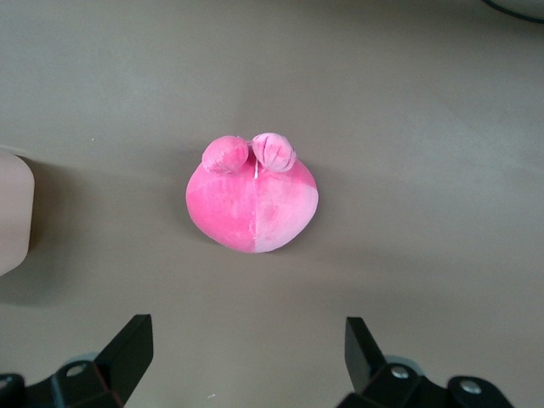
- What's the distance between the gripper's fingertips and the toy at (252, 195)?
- The toy at (252, 195) is 261 millimetres away.
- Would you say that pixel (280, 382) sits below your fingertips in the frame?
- Yes.
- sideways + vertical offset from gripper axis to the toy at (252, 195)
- You'd move 15 millimetres to the left and 43 millimetres up.
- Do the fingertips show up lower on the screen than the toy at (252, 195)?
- Yes.
